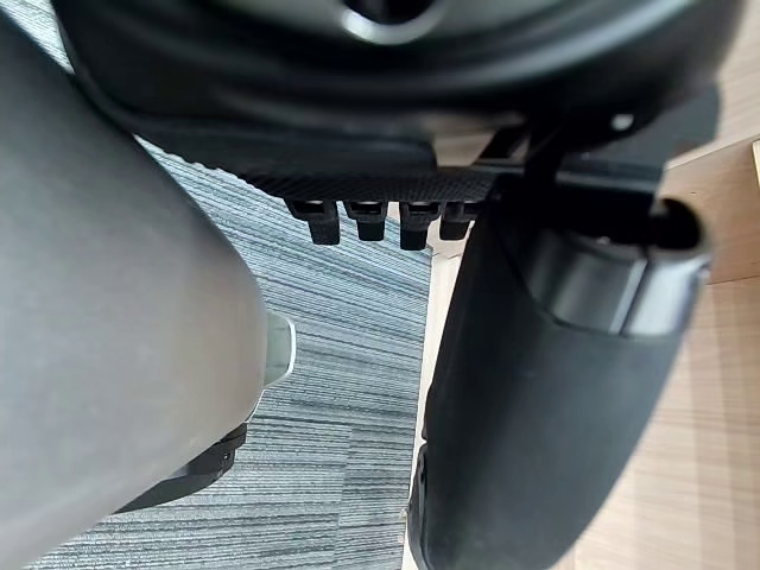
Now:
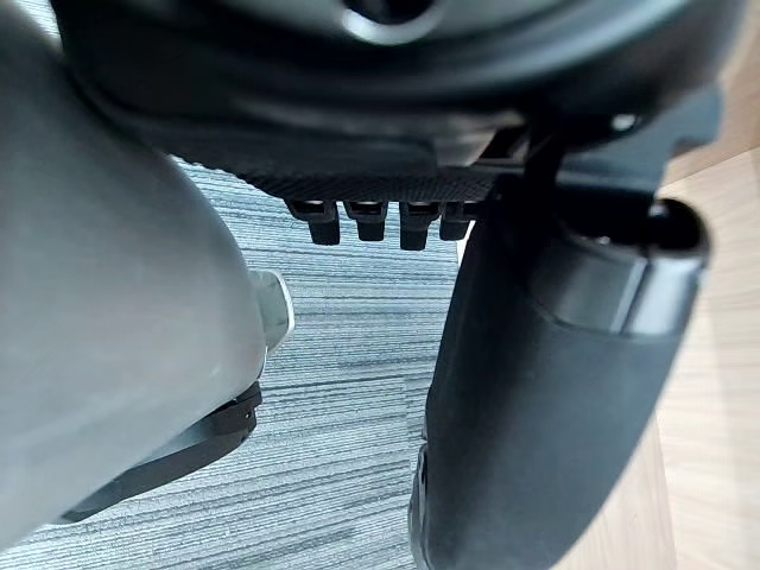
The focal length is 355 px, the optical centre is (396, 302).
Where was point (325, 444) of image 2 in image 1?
[257, 483]
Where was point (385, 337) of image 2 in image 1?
[342, 382]
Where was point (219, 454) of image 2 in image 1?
[195, 482]
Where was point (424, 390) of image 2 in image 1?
[368, 443]
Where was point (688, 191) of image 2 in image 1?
hidden
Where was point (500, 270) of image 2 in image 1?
on the gripper
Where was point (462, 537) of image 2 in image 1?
on the gripper
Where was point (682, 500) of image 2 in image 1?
out of view
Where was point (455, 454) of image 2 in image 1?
on the gripper
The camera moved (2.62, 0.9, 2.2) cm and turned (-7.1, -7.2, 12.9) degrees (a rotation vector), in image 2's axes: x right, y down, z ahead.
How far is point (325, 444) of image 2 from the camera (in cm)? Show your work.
Same point in image 1: (257, 483)
Lens distortion: small
With the camera's turn undone = (257, 483) rotated by (7.1, 7.2, -12.9) degrees = (347, 445)
Parallax in x = 347 - 325 = 22 px
Pixels from centre = 347 - 396 = -49 px
Depth = (focal length · move right - pixels from centre · move ahead) / parallax = (355 · 2.62 - (-49) · 2.2) / 22 = (930.1 - (-107.8)) / 22 = 1037.9 / 22 = 47.2 cm
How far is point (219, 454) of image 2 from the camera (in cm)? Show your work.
Same point in image 1: (195, 482)
Lens distortion: small
With the camera's turn undone = (195, 482) rotated by (7.1, 7.2, -12.9) degrees = (294, 453)
Parallax in x = 294 - 219 = 75 px
Pixels from centre = 294 - 396 = -102 px
Depth = (focal length · move right - pixels from centre · move ahead) / parallax = (355 · 2.62 - (-102) · 2.2) / 75 = (930.1 - (-224.4)) / 75 = 1154.5 / 75 = 15.4 cm
